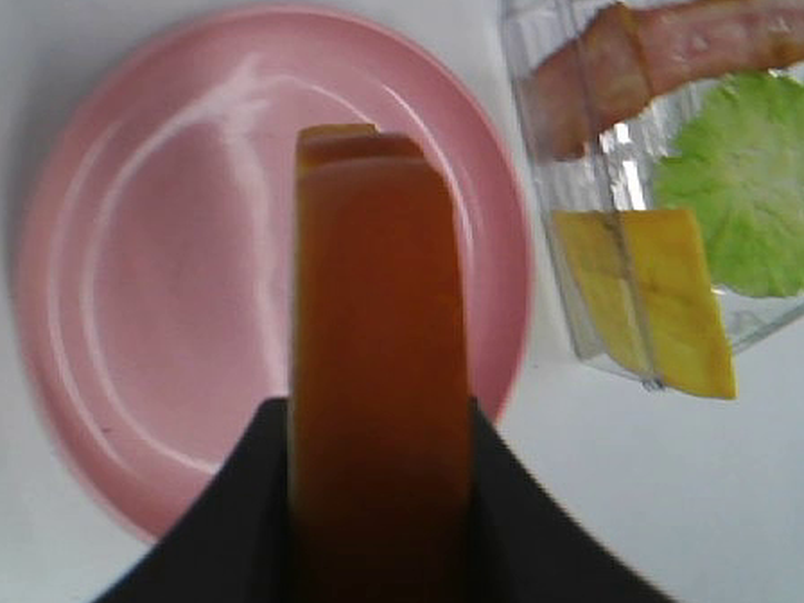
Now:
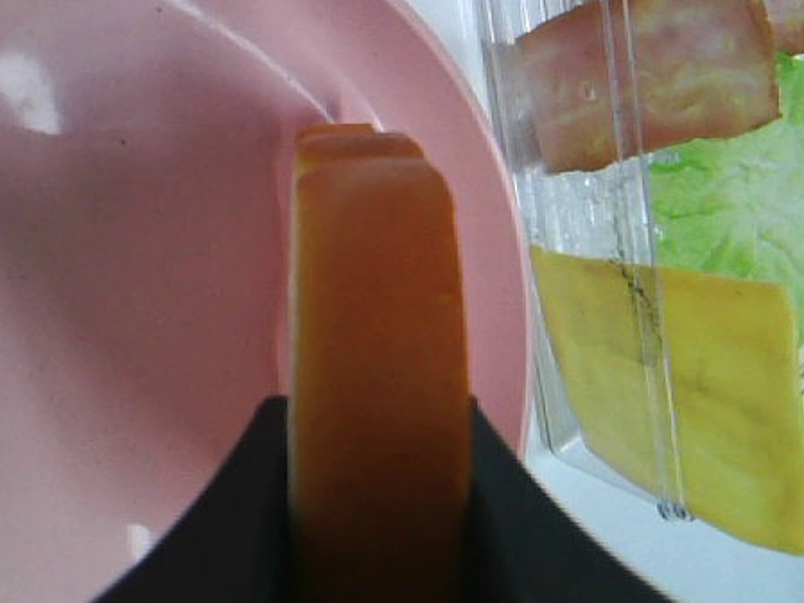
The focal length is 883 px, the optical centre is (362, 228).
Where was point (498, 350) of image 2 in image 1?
[515, 266]
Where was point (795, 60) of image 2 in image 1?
[768, 74]
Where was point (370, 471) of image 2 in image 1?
moved
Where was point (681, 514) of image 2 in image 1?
[657, 386]
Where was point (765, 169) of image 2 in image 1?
[752, 156]
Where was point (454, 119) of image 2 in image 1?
[472, 119]
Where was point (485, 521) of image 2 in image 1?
on the gripper
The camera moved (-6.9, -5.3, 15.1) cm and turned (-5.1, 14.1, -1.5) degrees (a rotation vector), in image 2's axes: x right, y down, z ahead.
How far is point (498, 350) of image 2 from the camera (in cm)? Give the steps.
Same point in image 1: (515, 266)
Lens distortion: small
Corrected for the turn = (515, 266) rotated by (5.1, -14.1, 1.5) degrees = (296, 188)
Parallax in x = 296 - 498 = -202 px
Pixels from centre = 296 - 362 = -66 px
Depth = (focal length * move right - pixels from centre * move ahead) / parallax = (883 * (-6.9) - (-66) * 15.1) / (-202) = (-6092.7 - (-996.6)) / (-202) = -5096.1 / (-202) = 25.2 cm
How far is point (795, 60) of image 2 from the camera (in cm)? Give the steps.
Same point in image 1: (768, 74)
Lens distortion: small
Corrected for the turn = (768, 74) rotated by (5.1, -14.1, 1.5) degrees = (536, 14)
Parallax in x = 536 - 795 = -259 px
Pixels from centre = 536 - 362 = 174 px
Depth = (focal length * move right - pixels from centre * move ahead) / parallax = (883 * (-6.9) - 174 * 15.1) / (-259) = (-6092.7 - 2627.4) / (-259) = -8720.1 / (-259) = 33.7 cm
